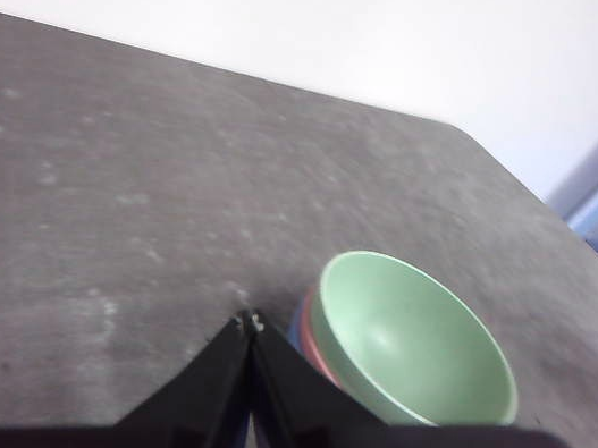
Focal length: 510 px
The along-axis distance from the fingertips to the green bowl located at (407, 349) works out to 0.242 m.
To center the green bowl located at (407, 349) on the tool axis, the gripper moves 0.129 m to the right and 0.172 m down.
